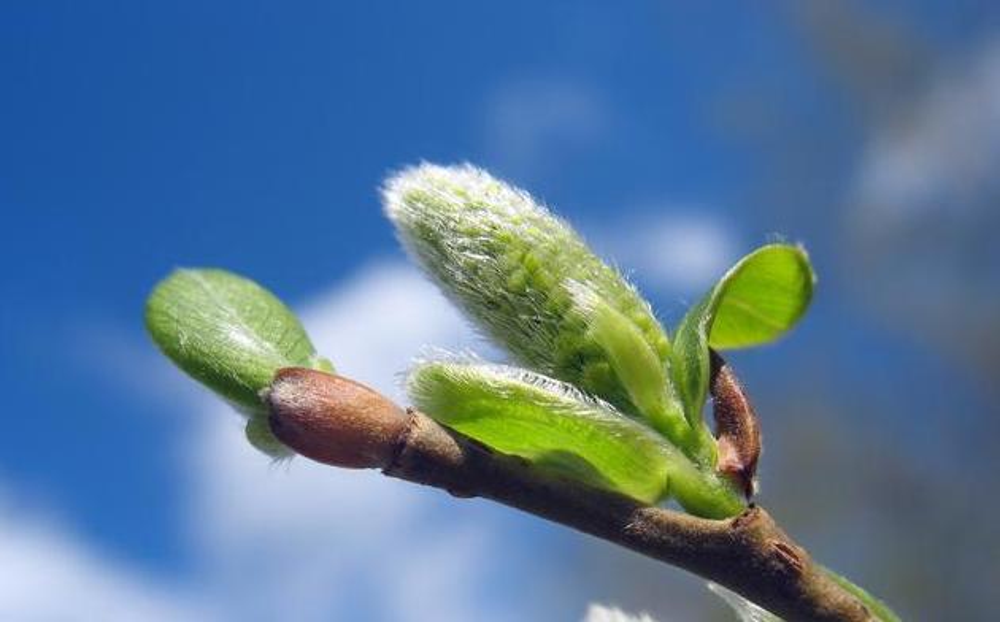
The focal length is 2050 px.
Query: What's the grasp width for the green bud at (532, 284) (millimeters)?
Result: 7 mm
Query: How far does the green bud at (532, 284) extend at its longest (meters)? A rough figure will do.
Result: 0.02 m
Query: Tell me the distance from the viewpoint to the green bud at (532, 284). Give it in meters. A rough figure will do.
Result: 0.11 m
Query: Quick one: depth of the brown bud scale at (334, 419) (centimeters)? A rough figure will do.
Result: 10 cm
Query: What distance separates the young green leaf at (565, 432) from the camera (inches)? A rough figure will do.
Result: 4 in
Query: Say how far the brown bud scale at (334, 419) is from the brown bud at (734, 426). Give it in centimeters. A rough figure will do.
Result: 2 cm
